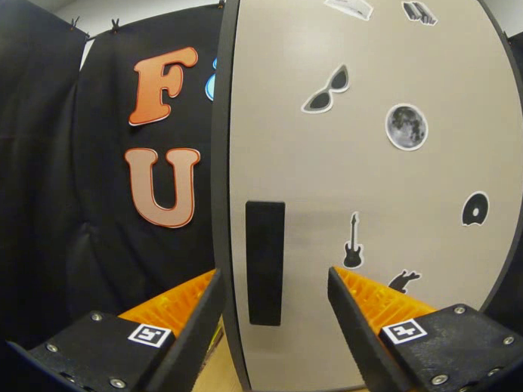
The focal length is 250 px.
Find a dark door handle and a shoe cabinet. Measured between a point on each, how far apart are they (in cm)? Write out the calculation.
Dark door handle: pixel (265, 263), depth ≈ 20.6 cm
Shoe cabinet: pixel (378, 190), depth ≈ 20.4 cm
Gap across the image ≈ 12.4 cm
Depth gap = 20.6 - 20.4 = 0.2 cm
Straight-line distance = √(gap across the image² + depth gap²) = √(12.4² + 0.2²) = 12.4 cm
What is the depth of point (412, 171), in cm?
20.1
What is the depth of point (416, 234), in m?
0.203
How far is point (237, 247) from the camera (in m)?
0.208
